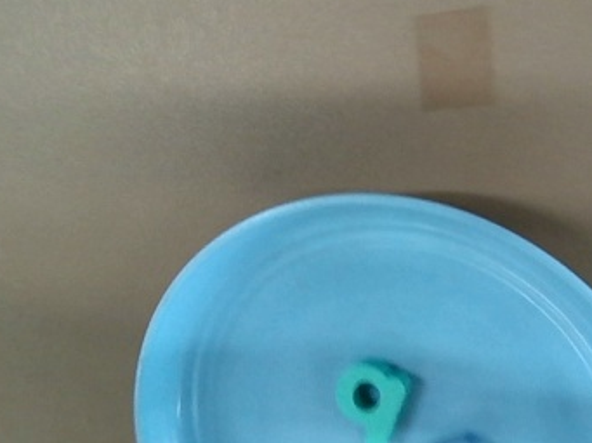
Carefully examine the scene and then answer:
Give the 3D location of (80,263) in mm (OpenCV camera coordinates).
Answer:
(-88, 18, 289)

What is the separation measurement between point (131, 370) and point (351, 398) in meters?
0.104

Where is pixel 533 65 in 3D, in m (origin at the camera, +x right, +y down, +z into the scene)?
(0.072, -0.047, 0.199)

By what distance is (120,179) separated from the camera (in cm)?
27.2

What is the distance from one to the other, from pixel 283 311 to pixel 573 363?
0.332 ft

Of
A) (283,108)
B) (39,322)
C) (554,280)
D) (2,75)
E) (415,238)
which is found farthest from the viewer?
(39,322)

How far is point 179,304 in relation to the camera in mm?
243

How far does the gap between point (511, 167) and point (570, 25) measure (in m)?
0.045

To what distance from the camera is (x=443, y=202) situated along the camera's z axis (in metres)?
0.219

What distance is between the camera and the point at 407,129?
0.220 meters

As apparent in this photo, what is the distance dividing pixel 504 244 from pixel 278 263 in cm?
7.8

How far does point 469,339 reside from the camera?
219 millimetres

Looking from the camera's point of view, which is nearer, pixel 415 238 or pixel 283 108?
pixel 415 238

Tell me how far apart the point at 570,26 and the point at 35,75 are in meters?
0.199

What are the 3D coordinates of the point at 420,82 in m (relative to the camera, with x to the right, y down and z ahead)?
(0.040, -0.044, 0.215)

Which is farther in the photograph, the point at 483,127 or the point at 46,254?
the point at 46,254

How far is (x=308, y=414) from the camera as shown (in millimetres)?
253

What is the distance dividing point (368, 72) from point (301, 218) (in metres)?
0.052

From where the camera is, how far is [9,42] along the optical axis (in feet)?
0.919

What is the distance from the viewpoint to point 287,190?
24.2cm

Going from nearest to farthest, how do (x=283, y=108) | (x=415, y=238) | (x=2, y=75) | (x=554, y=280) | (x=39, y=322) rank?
(x=554, y=280) < (x=415, y=238) < (x=283, y=108) < (x=2, y=75) < (x=39, y=322)

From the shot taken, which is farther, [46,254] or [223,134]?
[46,254]

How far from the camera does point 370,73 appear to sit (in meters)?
0.221
